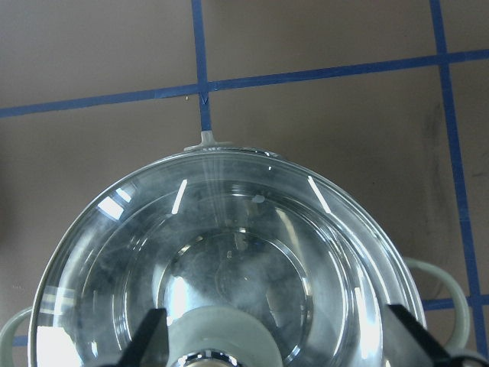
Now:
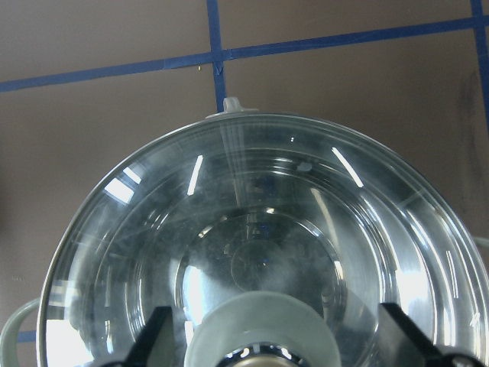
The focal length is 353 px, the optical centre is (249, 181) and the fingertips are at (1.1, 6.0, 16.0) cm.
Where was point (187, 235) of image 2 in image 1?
[170, 249]
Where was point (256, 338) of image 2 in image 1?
[209, 345]
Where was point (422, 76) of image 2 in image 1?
[390, 107]
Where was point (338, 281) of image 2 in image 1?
[306, 297]
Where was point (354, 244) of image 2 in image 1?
[321, 263]
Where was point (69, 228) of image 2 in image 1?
[62, 241]
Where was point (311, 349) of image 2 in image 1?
[256, 358]
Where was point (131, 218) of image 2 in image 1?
[120, 233]
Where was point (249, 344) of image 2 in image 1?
[202, 349]
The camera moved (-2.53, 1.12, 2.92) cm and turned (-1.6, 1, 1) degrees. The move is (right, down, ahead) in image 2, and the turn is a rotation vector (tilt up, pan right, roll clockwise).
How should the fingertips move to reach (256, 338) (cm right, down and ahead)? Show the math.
Same point in image 1: (209, 345)
Lens distortion: small
Corrected for the turn = (209, 345) rotated by (1.6, -1, -1) degrees = (206, 334)
Parallax in x = 206 - 256 = -50 px
Pixels from centre = 206 - 249 = -43 px
Depth = (focal length × move right - pixels from centre × move ahead) / parallax = (353 × (-2.53) - (-43) × 2.92) / (-50) = (-893.09 - (-125.56)) / (-50) = -767.53 / (-50) = 15.4 cm
Right of the camera = (x - centre x) × depth / focal length = (256 - 249) × 15.4 / 353 = 0.3 cm
Down from the camera = (y - centre y) × depth / focal length = (338 - 181) × 15.4 / 353 = 6.8 cm
From the fingertips = (right, down, depth) - fingertips = (0.3, 6.8, 15.4) - (1.1, 6.0, 16.0) = (-0.8, 0.8, -0.6) cm
Is that point where the fingertips would close? yes
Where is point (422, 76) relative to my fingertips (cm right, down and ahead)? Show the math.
Same point in image 1: (390, 107)
Lens distortion: small
Corrected for the turn = (390, 107) rotated by (1.6, -1, -1) degrees = (382, 95)
Parallax in x = 382 - 422 = -40 px
Pixels from centre = 382 - 249 = 133 px
Depth = (focal length × move right - pixels from centre × move ahead) / parallax = (353 × (-2.53) - 133 × 2.92) / (-40) = (-893.09 - 388.36) / (-40) = -1281.45 / (-40) = 32.0 cm
Right of the camera = (x - centre x) × depth / focal length = (422 - 249) × 32.0 / 353 = 15.7 cm
Down from the camera = (y - centre y) × depth / focal length = (76 - 181) × 32.0 / 353 = -9.5 cm
From the fingertips = (right, down, depth) - fingertips = (15.7, -9.5, 32.0) - (1.1, 6.0, 16.0) = (14.6, -15.5, 16.0) cm
Is that point where the fingertips would close? no
